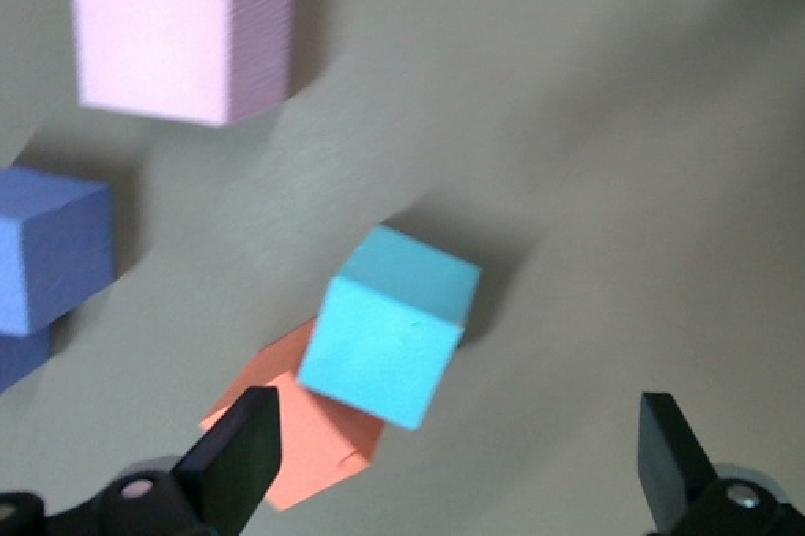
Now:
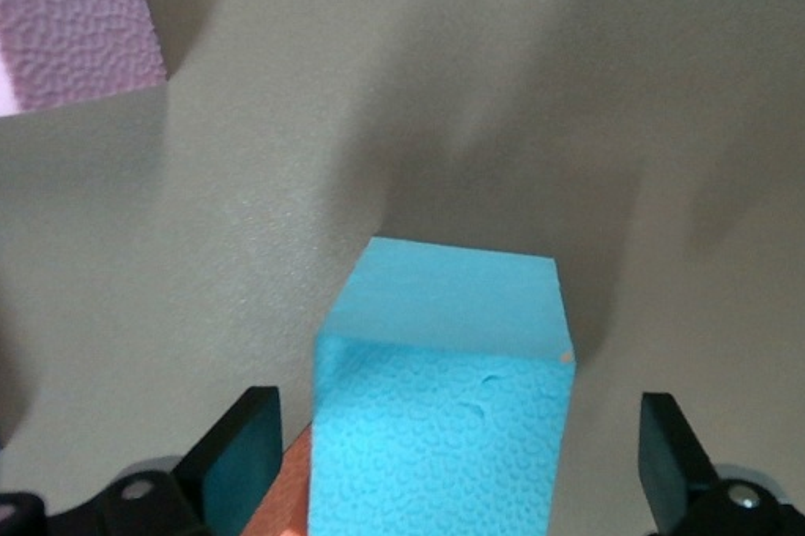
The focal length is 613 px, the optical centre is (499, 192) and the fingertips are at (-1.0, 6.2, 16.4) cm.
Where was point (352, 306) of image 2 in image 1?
[354, 264]
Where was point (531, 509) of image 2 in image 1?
[420, 398]
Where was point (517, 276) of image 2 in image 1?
[454, 272]
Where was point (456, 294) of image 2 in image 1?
[414, 273]
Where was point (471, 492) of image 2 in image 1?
[391, 379]
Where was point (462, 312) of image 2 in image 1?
[413, 285]
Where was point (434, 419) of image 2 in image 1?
[381, 336]
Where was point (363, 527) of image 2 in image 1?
[329, 381]
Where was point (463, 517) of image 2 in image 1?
[384, 391]
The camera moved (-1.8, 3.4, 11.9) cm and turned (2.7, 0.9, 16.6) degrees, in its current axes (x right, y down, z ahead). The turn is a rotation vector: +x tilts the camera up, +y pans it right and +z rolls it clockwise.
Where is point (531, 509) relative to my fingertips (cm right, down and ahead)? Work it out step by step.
In image 1: (420, 398)
Lens distortion: small
With the camera's turn undone = (420, 398) rotated by (-2.7, -0.9, -16.6) degrees = (476, 446)
Parallax in y = 446 - 509 = -63 px
Pixels from centre = 446 - 192 = 254 px
Depth = (focal length * move down - pixels from centre * move ahead) / parallax = (613 * 3.4 - 254 * 11.9) / (-63) = (2084.2 - 3022.6) / (-63) = -938.4 / (-63) = 14.9 cm
Right of the camera = (x - centre x) * depth / focal length = (531 - 499) * 14.9 / 613 = 0.8 cm
Down from the camera = (y - centre y) * depth / focal length = (509 - 192) * 14.9 / 613 = 7.7 cm
From the fingertips = (right, down, depth) - fingertips = (0.8, 7.7, 14.9) - (-1.0, 6.2, 16.4) = (1.8, 1.5, -1.5) cm
Between the fingers? maybe
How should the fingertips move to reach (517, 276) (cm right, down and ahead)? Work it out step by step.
In image 1: (454, 272)
Lens distortion: small
With the camera's turn undone = (454, 272) rotated by (-2.7, -0.9, -16.6) degrees = (473, 312)
Parallax in x = 473 - 517 = -44 px
Pixels from centre = 473 - 499 = -26 px
Depth = (focal length * move right - pixels from centre * move ahead) / parallax = (613 * (-1.8) - (-26) * 11.9) / (-44) = (-1103.4 - (-309.4)) / (-44) = -794 / (-44) = 18.0 cm
Right of the camera = (x - centre x) * depth / focal length = (517 - 499) * 18.0 / 613 = 0.5 cm
Down from the camera = (y - centre y) * depth / focal length = (276 - 192) * 18.0 / 613 = 2.5 cm
From the fingertips = (right, down, depth) - fingertips = (0.5, 2.5, 18.0) - (-1.0, 6.2, 16.4) = (1.5, -3.7, 1.6) cm
Between the fingers? no
